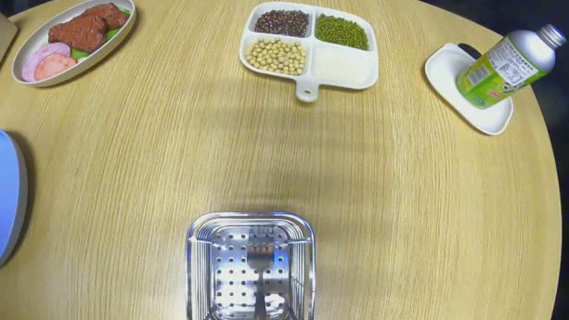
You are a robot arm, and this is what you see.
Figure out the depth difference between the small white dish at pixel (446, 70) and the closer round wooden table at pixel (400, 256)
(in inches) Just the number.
3.5

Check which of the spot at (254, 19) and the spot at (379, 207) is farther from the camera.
spot at (254, 19)

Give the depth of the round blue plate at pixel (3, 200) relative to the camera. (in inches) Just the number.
9.3

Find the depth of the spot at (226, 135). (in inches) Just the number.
11.5

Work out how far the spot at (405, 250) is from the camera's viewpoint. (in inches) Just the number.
10.5

